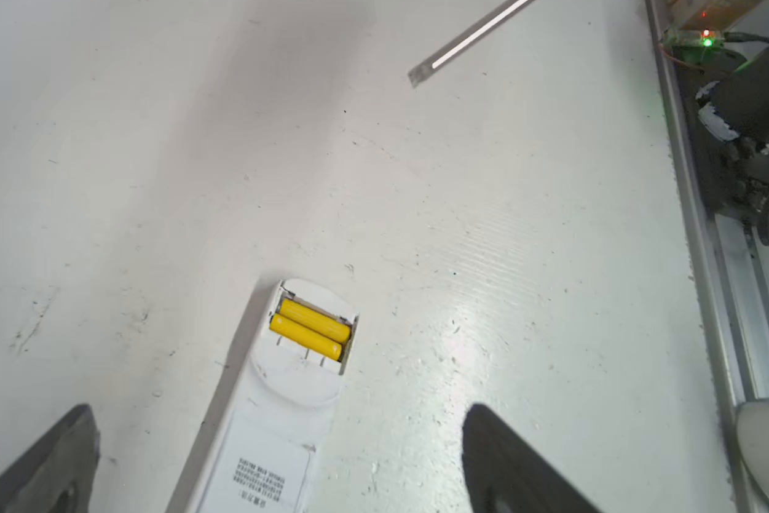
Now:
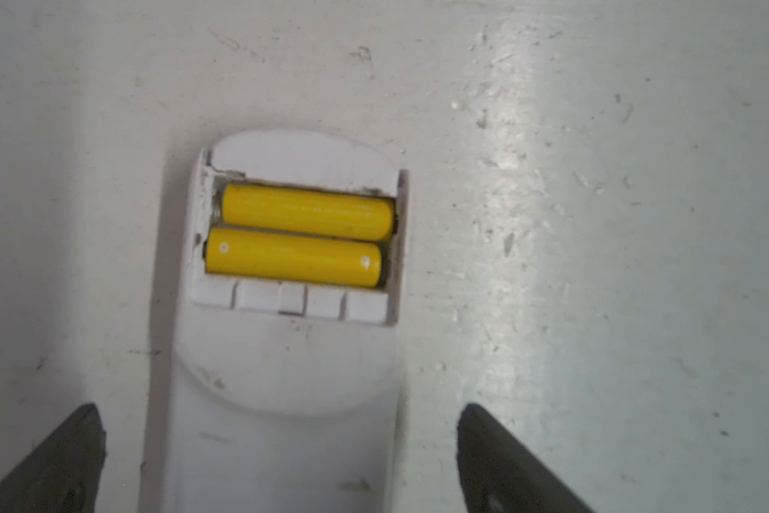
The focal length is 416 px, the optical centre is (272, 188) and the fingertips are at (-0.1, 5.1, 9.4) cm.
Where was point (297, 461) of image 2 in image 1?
[287, 425]
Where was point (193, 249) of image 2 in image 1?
[267, 317]
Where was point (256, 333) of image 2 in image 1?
[285, 358]
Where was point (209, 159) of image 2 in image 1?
[283, 284]
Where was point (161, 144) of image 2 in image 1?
[258, 273]
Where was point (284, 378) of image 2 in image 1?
[291, 381]
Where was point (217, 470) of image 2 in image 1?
[250, 419]
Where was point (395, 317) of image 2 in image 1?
[342, 373]
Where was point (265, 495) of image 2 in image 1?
[268, 438]
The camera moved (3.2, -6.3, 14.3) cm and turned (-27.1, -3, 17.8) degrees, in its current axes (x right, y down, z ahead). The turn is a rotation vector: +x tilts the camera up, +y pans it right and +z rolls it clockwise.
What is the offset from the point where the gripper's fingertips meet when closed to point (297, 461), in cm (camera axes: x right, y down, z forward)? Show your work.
Match in image 1: (287, 425)
Lens distortion: small
Without the rotation = (287, 425) rotated by (27.1, 3, -17.8) degrees = (340, 193)
Parallax in y = 193 − 461 = -268 px
Pixels from centre = 193 − 188 = 5 px
Depth = (focal length × move down − pixels from centre × move ahead) ÷ parallax = (416 × (-6.3) − 5 × 14.3) ÷ (-268) = (-2620.8 − 71.5) ÷ (-268) = -2692.3 ÷ (-268) = 10.0 cm
Right of the camera ≈ 0.5 cm
Down from the camera ≈ 6.1 cm
Offset = (right, down, depth) − fingertips = (0.5, 6.1, 10.0) − (-0.1, 5.1, 9.4) = (0.6, 1.0, 0.6) cm
Between the fingers? maybe
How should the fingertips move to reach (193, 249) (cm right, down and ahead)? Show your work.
Match in image 1: (267, 317)
Lens distortion: small, but non-square pixels can throw off triangulation
Depth ≈ 10.3 cm
Right of the camera = (x − centre x) × depth ÷ focal length = (193 − 272) × 10.3 ÷ 416 = -2.0 cm
Down from the camera = (y − centre y) × depth ÷ focal length = (249 − 188) × 10.3 ÷ 416 = 1.5 cm
Offset = (right, down, depth) − fingertips = (-2.0, 1.5, 10.3) − (-0.1, 5.1, 9.4) = (-1.9, -3.6, 0.9) cm
Between the fingers? no
